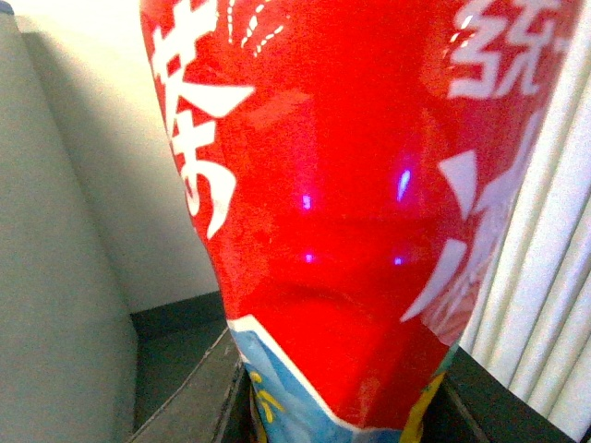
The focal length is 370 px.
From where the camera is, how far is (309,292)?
2.41 inches

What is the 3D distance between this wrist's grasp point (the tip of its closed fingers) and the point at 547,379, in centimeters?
44.8

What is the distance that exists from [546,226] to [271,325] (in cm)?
39.1

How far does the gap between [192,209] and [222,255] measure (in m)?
0.011

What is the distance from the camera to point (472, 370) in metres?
0.071

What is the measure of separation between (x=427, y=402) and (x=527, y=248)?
0.384m

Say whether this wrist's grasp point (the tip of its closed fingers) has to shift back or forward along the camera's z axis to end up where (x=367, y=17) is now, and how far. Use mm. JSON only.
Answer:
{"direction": "back", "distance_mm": 52}

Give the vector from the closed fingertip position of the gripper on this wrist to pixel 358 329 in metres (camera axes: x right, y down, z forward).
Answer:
(0.003, -0.005, -0.040)

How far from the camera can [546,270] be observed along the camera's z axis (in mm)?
376

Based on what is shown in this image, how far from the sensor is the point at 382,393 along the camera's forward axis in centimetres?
6.2

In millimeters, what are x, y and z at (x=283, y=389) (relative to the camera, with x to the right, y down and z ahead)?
(-2, 29, 65)

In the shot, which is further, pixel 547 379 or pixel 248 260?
pixel 547 379

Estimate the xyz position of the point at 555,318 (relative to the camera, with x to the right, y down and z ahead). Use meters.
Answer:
(0.273, 0.098, 0.382)

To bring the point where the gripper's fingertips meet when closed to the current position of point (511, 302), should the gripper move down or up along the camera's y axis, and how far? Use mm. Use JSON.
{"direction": "down", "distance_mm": 66}

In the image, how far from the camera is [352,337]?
0.199 feet

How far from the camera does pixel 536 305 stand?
0.397 m

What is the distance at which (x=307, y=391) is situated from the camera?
2.47 inches

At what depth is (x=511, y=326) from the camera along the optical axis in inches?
17.04

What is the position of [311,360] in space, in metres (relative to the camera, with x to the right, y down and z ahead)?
(0.003, 0.023, 0.062)

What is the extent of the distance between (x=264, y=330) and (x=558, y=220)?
387mm

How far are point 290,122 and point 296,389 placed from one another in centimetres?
4.5

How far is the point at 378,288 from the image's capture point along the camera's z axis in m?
0.061

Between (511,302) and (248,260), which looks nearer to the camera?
(248,260)

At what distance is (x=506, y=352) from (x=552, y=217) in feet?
0.626
